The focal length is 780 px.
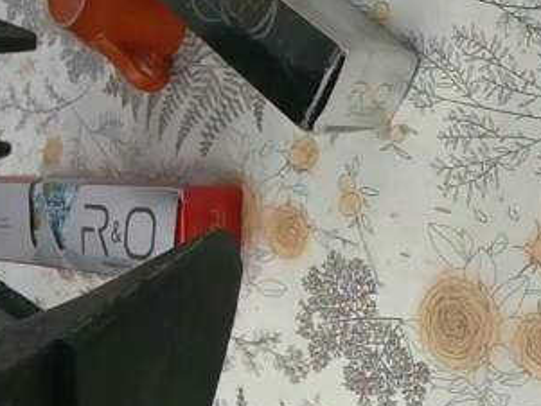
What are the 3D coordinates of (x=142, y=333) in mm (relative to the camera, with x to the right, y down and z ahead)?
(-16, 17, 114)

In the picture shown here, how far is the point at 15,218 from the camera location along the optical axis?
1.620 ft

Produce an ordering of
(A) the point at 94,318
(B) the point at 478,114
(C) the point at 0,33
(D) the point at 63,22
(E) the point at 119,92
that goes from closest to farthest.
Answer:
(A) the point at 94,318 → (B) the point at 478,114 → (C) the point at 0,33 → (D) the point at 63,22 → (E) the point at 119,92

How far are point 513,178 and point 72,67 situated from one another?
326 mm

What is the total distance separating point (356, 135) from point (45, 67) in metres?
0.272

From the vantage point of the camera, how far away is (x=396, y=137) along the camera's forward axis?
13.82 inches

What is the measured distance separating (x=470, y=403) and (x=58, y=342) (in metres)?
0.259

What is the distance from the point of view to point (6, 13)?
0.596 meters

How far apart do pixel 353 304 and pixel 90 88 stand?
0.800 feet

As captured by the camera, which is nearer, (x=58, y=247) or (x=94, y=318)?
(x=94, y=318)

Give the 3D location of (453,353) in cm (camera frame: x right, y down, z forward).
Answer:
(7.8, 6.4, 32.9)

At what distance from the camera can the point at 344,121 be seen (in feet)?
1.094

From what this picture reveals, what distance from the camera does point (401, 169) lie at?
1.144 ft

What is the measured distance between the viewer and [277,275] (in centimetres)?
40.4

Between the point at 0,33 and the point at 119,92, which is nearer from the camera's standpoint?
the point at 0,33

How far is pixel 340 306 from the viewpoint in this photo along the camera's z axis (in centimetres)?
37.4

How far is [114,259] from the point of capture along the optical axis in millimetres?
427

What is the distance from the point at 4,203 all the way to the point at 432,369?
0.285 m

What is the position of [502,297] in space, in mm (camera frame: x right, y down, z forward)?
(95, 39, 312)

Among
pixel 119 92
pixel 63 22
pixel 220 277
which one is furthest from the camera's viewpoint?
pixel 119 92

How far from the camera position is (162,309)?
121 millimetres

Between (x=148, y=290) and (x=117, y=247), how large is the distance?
12.38 inches
